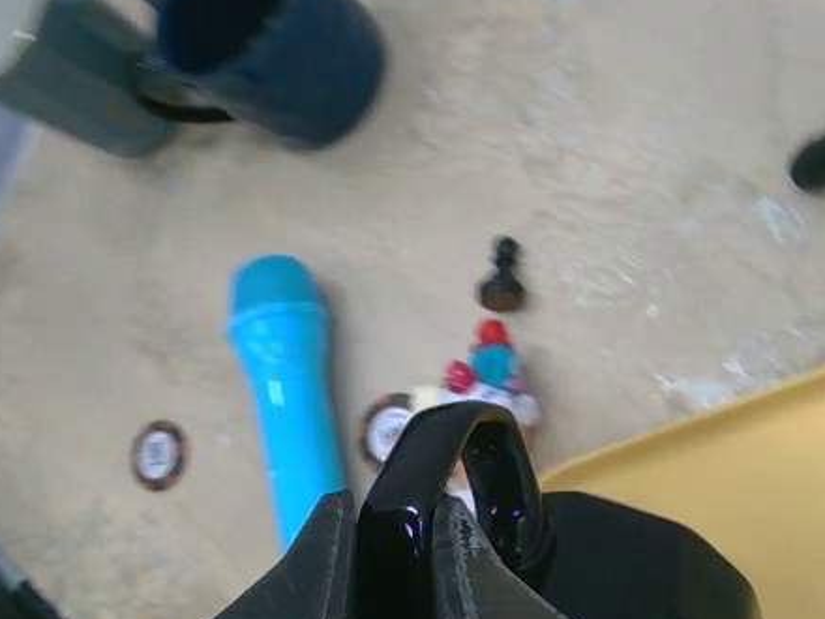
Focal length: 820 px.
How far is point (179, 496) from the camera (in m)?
0.445
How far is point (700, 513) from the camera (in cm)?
30.9
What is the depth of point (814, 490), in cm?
29.1
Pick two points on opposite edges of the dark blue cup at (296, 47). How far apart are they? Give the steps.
True size: about 11.2 cm
Opposite edges: (158, 19), (384, 65)
Size in the image = sqrt((384 - 158)^2 + (65 - 19)^2) = 231 px
